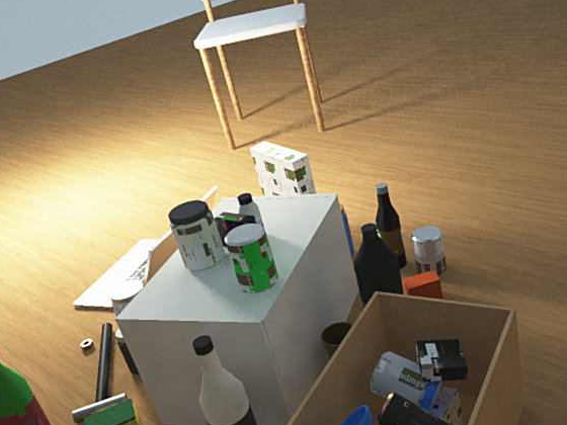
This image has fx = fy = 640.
**Question:** How far into the scene is the box at (441, 360), counting from the camera?
A. 1.04 m
B. 1.80 m
**Answer:** A

**Question:** How far into the scene is the bottle at (389, 224), counting from the camera?
A. 1.55 m
B. 0.36 m
C. 0.75 m
D. 3.22 m
**Answer:** A

**Question:** How far into the scene is the surface at (325, 165), counting from the camera?
A. 1.17 m
B. 2.32 m
**Answer:** B

**Question:** How far into the scene is the can at (428, 250), counting from the camera?
A. 1.51 m
B. 0.20 m
C. 0.76 m
D. 0.39 m
**Answer:** A

**Question:** How far into the scene is the surface at (393, 148), counting from the camera?
A. 0.27 m
B. 2.31 m
C. 1.13 m
D. 0.55 m
**Answer:** B

**Question:** How far into the scene is the jar at (403, 380), counting from the camera?
A. 0.54 m
B. 0.28 m
C. 1.04 m
**Answer:** C

**Question:** Depth ordering question: the surface at (133, 365) in front of the surface at (278, 340) relative to the camera?
A. Yes
B. No
**Answer:** B

**Question:** How far apart are the bottle at (389, 224) and the surface at (133, 365) in real space, point to point?
A. 0.68 m
B. 1.22 m
C. 0.38 m
D. 2.18 m
**Answer:** A

